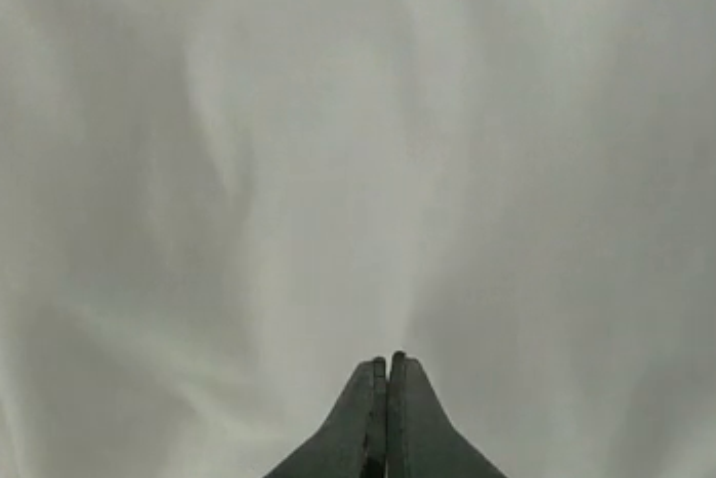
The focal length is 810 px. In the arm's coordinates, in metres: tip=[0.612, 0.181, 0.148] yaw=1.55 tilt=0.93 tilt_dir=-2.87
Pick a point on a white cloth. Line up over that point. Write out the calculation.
White cloth: pixel (616, 99)
Spot straight below the gripper: (437, 359)
Offset right in the picture ≈ 0.037 m
Offset up in the picture ≈ 0.055 m
Picture right, in the arm's axes = (cos(yaw), sin(yaw)) = (cos(1.55), sin(1.55)) = (0.021, 1.000)
Picture up, in the arm's axes = (-sin(yaw), cos(yaw)) = (-1.000, 0.021)
Move = offset right × picture right + offset up × picture up = 0.037 × (0.021, 1.000) + 0.055 × (-1.000, 0.021) = (-0.054, 0.038) m
Target = tip + move = (0.612, 0.181) + (-0.054, 0.038) = (0.558, 0.219) m
Distance to move = √((-0.054)² + 0.038²) = 0.066 m
Lined up before the move (within 0.02 m)? 0.066 ≥ 0.02, so no
